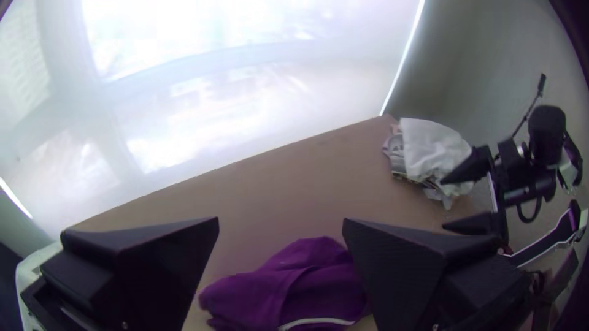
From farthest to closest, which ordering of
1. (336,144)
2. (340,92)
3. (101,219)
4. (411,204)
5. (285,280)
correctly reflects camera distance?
(340,92)
(336,144)
(411,204)
(101,219)
(285,280)

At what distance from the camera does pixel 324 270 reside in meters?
0.313

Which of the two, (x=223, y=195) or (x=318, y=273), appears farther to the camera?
(x=223, y=195)

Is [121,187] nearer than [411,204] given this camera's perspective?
No

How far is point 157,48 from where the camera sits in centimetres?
42.0

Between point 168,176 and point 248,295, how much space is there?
2.212ft

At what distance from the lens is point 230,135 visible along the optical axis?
783 mm

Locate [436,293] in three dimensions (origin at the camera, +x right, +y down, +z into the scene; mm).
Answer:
(43, 34, 39)

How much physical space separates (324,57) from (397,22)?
0.426 metres

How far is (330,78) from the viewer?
786mm

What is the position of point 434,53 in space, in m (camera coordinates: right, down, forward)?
(0.938, -0.708, 0.882)

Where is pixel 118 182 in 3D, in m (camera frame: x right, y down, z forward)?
(-0.637, 0.052, 0.661)

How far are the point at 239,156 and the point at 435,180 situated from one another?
2.444 feet

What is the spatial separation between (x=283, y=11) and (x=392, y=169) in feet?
1.855

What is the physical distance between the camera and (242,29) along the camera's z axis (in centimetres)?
49.9

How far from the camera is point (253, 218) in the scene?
45.0cm

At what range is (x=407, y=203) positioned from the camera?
502mm

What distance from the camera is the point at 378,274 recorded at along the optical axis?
0.232 feet

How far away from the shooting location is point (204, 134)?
2.377 feet

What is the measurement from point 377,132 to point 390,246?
0.708 m

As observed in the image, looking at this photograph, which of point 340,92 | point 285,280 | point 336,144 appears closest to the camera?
point 285,280

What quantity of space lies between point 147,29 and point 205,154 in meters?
0.522

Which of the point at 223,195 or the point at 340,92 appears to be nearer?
the point at 223,195
